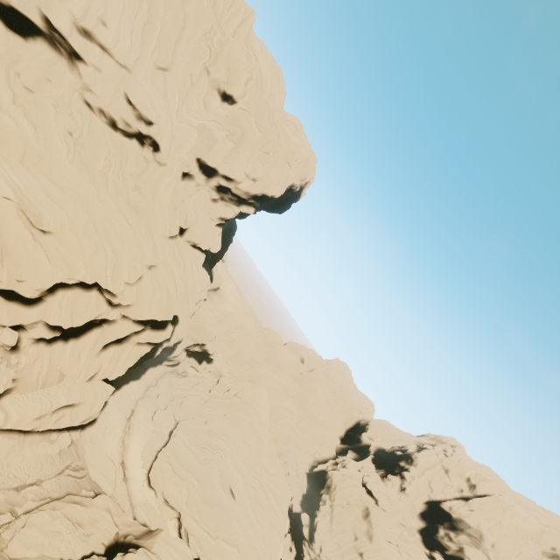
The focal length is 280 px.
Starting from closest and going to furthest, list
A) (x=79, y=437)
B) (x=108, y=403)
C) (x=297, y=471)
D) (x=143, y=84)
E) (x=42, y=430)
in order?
1. (x=42, y=430)
2. (x=143, y=84)
3. (x=79, y=437)
4. (x=108, y=403)
5. (x=297, y=471)

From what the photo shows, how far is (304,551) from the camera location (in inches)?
2058

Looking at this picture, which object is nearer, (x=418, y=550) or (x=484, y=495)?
(x=484, y=495)

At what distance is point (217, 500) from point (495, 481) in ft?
161

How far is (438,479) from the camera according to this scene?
175 feet

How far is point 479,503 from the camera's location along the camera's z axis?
48156 millimetres

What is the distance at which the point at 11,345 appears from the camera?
2112 cm

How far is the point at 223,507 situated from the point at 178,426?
12.1 meters

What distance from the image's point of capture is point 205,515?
119 ft

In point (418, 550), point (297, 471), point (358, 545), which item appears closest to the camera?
point (358, 545)

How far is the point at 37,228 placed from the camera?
2169 centimetres

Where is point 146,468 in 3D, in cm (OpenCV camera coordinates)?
(-1686, 2382, 3538)

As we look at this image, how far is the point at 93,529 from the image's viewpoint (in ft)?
69.7

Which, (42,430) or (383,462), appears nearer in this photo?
(42,430)

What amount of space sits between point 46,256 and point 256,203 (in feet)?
76.9

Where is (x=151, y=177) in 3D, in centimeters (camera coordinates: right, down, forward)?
(-1383, -1110, 3022)

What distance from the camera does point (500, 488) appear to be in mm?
49500

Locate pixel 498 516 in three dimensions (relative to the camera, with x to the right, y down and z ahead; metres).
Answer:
(36.52, 39.60, 46.84)

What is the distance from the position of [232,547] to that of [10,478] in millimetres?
26657

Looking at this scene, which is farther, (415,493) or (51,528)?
(415,493)

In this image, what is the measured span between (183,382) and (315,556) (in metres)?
39.5

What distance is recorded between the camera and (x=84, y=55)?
24.3m

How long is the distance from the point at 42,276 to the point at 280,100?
52.2 metres
